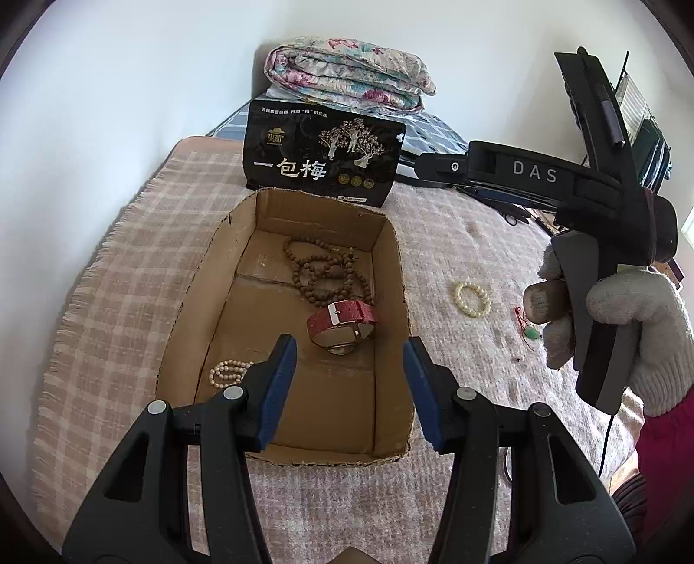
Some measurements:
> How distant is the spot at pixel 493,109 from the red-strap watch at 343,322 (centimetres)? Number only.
194.1
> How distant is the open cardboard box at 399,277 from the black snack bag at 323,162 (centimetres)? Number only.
23.3
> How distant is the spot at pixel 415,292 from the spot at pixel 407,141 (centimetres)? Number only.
69.9
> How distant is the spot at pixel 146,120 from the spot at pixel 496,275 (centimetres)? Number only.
65.0
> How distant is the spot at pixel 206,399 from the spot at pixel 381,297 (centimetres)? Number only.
19.5
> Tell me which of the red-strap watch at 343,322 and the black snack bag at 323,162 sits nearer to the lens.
red-strap watch
